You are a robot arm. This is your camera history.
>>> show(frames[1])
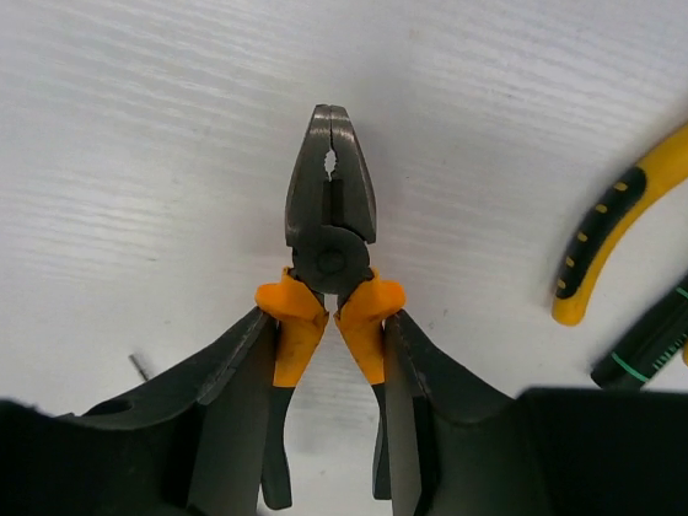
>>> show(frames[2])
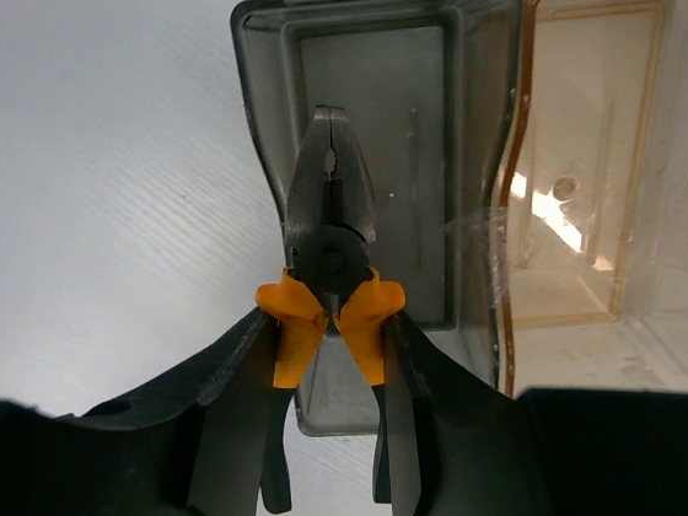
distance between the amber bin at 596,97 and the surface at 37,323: 29.2 centimetres
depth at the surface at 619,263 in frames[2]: 22.7 centimetres
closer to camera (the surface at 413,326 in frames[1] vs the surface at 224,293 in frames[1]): the surface at 413,326 in frames[1]
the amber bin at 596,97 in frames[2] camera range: 19.5 centimetres
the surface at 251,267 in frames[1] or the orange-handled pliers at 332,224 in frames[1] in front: the orange-handled pliers at 332,224 in frames[1]
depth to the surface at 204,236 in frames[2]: 23.0 centimetres
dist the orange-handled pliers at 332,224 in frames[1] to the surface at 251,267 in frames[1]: 5.0 centimetres
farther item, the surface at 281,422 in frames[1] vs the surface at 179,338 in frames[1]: the surface at 179,338 in frames[1]
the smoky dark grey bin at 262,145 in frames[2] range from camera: 15.1 centimetres
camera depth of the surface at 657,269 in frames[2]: 20.8 centimetres
